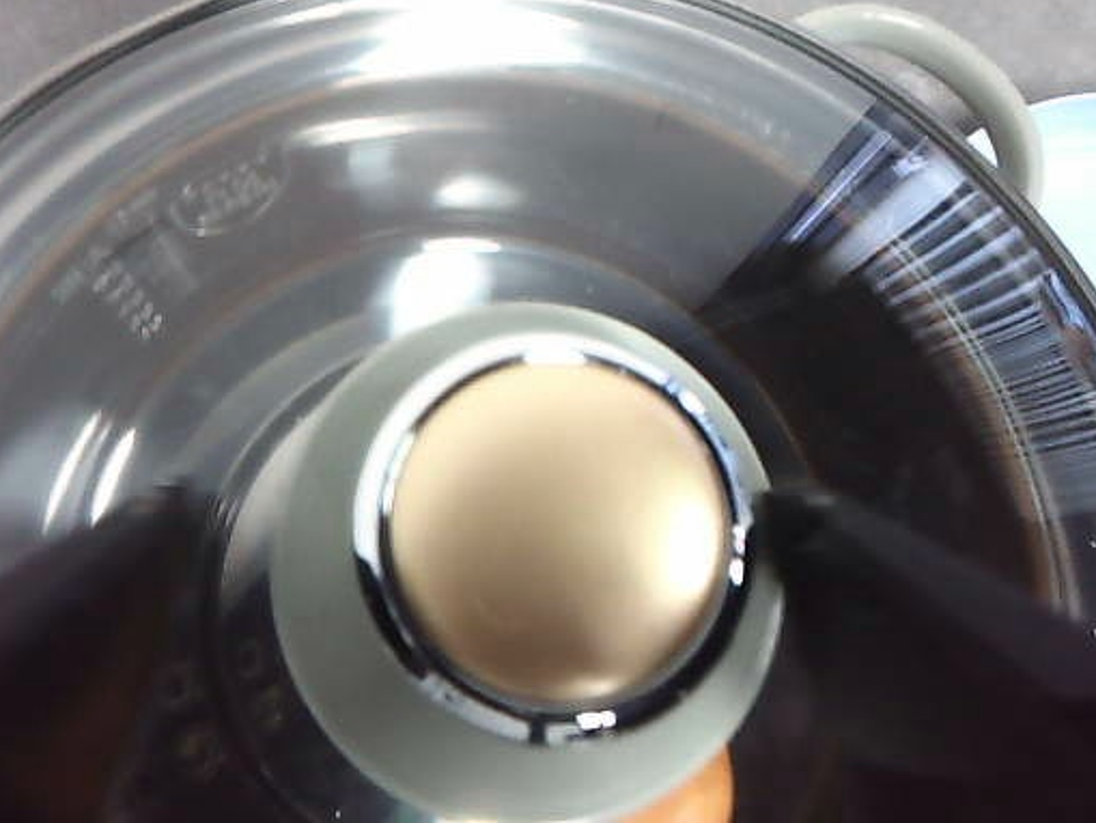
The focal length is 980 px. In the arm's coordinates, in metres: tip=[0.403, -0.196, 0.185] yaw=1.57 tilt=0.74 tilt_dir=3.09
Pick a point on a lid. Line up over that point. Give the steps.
Lid: pixel (341, 156)
Where the gripper would land: (478, 504)
Gap right in the picture ~ -0.026 m
Gap up in the picture ~ 0.085 m
Picture right, in the arm's axes = (cos(yaw), sin(yaw)) = (cos(1.57), sin(1.57)) = (0.001, 1.000)
Picture up, in the arm's axes = (-sin(yaw), cos(yaw)) = (-1.000, 0.001)
Move = gap right * picture right + gap up * picture up = -0.026 * (0.001, 1.000) + 0.085 * (-1.000, 0.001) = (-0.085, -0.026) m
New position = tip + move = (0.403, -0.196) + (-0.085, -0.026) = (0.318, -0.222) m
Distance to move = sqrt((-0.085)**2 + (-0.026)**2) = 0.089 m
Lined up before moving (within 0.02 m)? 0.089 >= 0.02, so no
